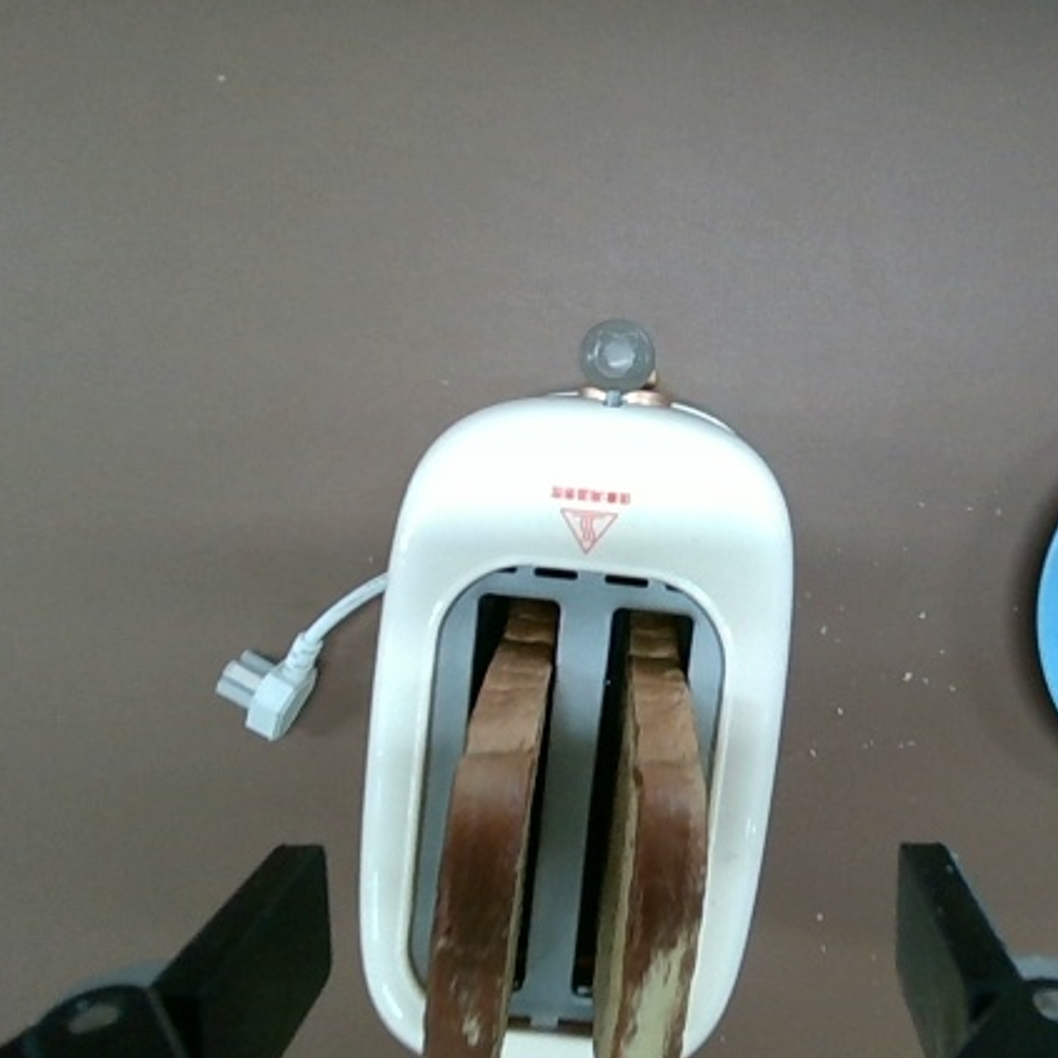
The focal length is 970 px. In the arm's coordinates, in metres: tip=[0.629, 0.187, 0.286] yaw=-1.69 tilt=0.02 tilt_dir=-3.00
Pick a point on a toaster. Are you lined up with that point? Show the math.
Toaster: at (581, 714)
Going straight down, the gripper lands at: (641, 647)
Gap right in the image ≈ -0.019 m
Gap up in the image ≈ -0.019 m
Image right, in the arm's axes = (cos(yaw), sin(yaw)) = (cos(-1.69), sin(-1.69)) = (-0.119, -0.993)
Image up, in the arm's axes = (-sin(yaw), cos(yaw)) = (0.993, -0.119)
Move = gap right · image right + gap up · image up = -0.019 · (-0.119, -0.993) + (-0.019) · (0.993, -0.119) = (-0.017, 0.021) m
Goal = tip + move = (0.629, 0.187) + (-0.017, 0.021) = (0.612, 0.208) m
Distance to move = √((-0.017)² + 0.021²) = 0.027 m
Lined up (within 0.02 m)? 0.027 ≥ 0.02, so no
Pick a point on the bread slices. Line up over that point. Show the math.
Bread slices: at (659, 859)
Going straight down, the gripper lands at: (641, 647)
Gap right in the image ≈ 0.006 m
Gap up in the image ≈ -0.023 m
Image right, in the arm's axes = (cos(yaw), sin(yaw)) = (cos(-1.69), sin(-1.69)) = (-0.119, -0.993)
Image up, in the arm's axes = (-sin(yaw), cos(yaw)) = (0.993, -0.119)
Move = gap right · image right + gap up · image up = 0.006 · (-0.119, -0.993) + (-0.023) · (0.993, -0.119) = (-0.024, -0.003) m
Goal = tip + move = (0.629, 0.187) + (-0.024, -0.003) = (0.605, 0.184) m
Distance to move = √((-0.024)² + (-0.003)²) = 0.024 m
Lined up before the move (within 0.02 m)? 0.024 ≥ 0.02, so no
